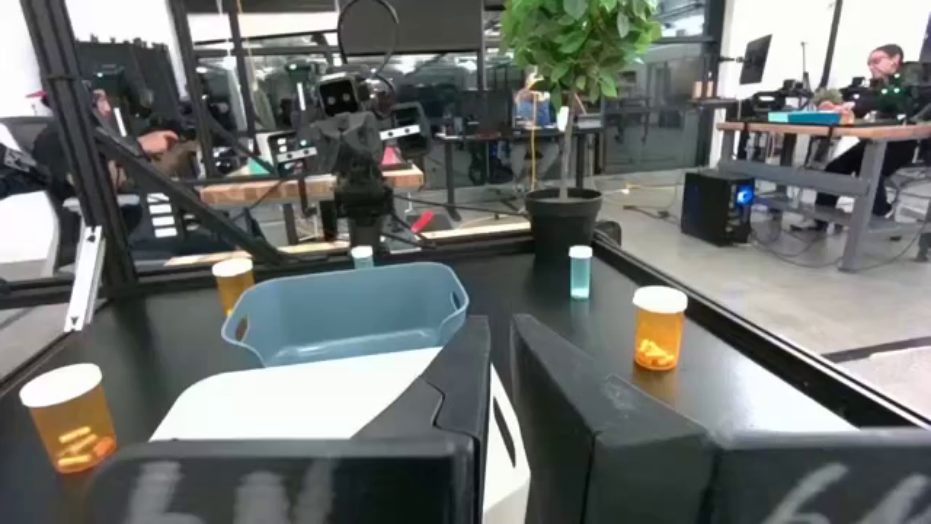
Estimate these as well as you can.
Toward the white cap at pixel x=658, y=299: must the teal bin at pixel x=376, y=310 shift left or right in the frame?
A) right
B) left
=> A)
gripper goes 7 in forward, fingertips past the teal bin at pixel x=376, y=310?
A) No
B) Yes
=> A)
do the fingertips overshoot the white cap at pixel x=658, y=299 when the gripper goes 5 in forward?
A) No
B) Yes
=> A)
